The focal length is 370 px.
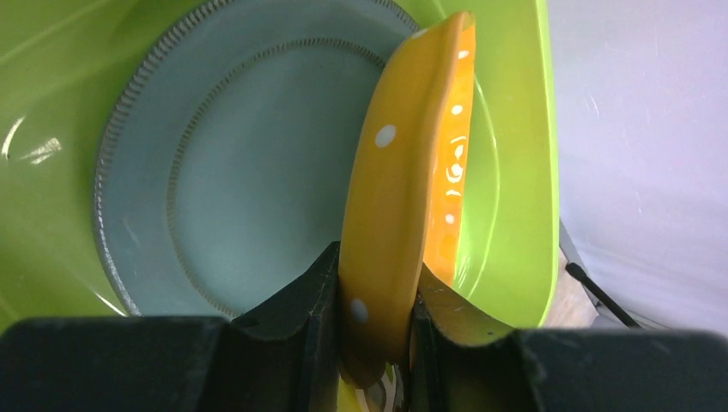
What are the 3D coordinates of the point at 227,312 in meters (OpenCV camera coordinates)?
(-0.078, 0.058, 0.202)

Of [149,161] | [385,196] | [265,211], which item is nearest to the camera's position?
[385,196]

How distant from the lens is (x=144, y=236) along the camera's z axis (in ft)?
0.53

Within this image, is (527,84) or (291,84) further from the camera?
(527,84)

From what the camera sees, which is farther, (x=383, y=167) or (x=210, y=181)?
(x=210, y=181)

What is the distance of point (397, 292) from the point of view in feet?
0.31

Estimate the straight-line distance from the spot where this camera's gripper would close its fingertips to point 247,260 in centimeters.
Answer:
8.6

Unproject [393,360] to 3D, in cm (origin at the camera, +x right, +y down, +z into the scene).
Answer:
(0.6, 4.0, 9.7)

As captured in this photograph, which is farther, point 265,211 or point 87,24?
point 265,211

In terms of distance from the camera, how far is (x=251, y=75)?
173 mm

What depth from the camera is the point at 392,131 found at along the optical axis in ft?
0.34

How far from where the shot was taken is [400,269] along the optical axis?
95 millimetres

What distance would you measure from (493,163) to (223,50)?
0.19 meters

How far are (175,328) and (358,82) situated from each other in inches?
7.53

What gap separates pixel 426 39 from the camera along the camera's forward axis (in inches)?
4.55

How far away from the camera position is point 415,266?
0.312 feet

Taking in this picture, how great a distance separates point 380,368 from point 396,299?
2.1 centimetres

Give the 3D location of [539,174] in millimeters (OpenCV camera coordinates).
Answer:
(112, -21, 244)

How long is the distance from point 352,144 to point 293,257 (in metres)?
0.07

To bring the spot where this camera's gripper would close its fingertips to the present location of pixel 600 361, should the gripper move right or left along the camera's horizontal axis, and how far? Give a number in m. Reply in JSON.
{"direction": "right", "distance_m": 0.019}

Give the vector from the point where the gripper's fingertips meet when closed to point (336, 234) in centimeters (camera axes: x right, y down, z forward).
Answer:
(-2.1, -0.1, 8.4)

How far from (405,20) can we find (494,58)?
54 mm

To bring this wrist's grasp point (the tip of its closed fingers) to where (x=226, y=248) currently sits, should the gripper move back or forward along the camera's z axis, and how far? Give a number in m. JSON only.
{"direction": "forward", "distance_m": 0.043}

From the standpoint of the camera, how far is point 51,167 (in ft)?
0.47

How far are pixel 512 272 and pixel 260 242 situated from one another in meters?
0.22

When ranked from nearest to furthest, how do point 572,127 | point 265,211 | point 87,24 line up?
point 87,24 < point 265,211 < point 572,127

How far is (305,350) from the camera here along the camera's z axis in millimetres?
65
